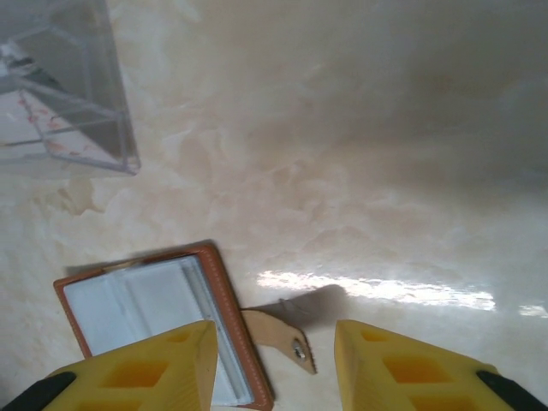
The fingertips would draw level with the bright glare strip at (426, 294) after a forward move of 4.0 cm.
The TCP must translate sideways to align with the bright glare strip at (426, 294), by 6.3 cm right.
